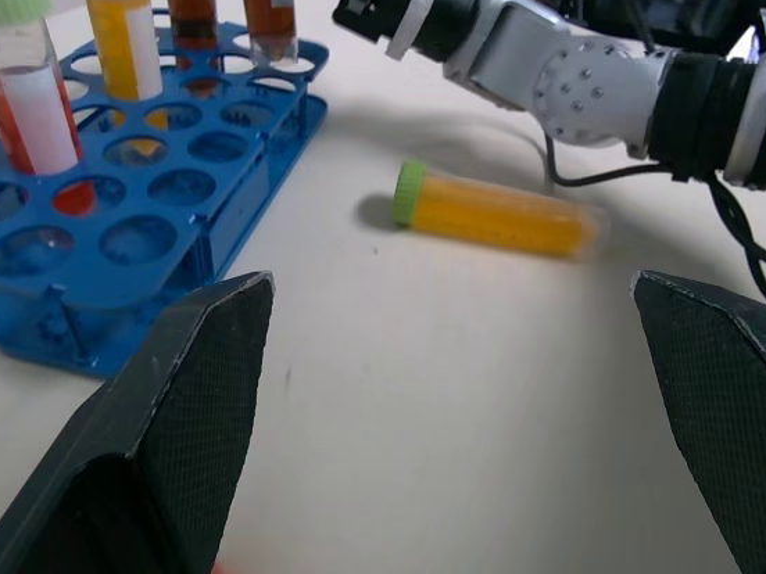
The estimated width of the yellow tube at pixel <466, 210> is 1.2in.
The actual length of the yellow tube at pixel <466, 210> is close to 4.4in.
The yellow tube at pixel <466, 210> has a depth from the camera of 11.3in.
